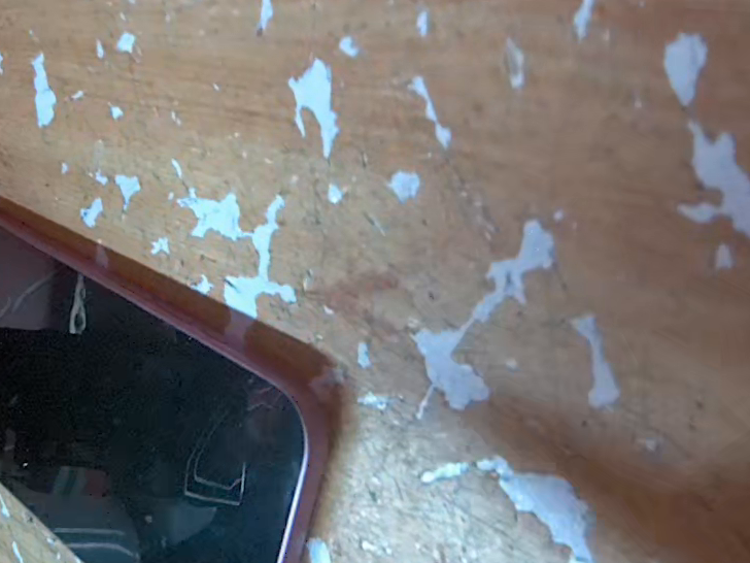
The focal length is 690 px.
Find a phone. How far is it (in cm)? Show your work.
Location: (129, 402)
Edges: (63, 541), (185, 286)
Apparent span = √((185 − 63)² + (541 − 286)²) = 283 px
Actual span ≈ 7.6 cm
Distance from the camera = focal length × actual span / apparent span = 690 × 7.6 / 283 = 18.5 cm
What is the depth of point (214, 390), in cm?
15.7
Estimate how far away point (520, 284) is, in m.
0.126
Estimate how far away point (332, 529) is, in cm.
15.3
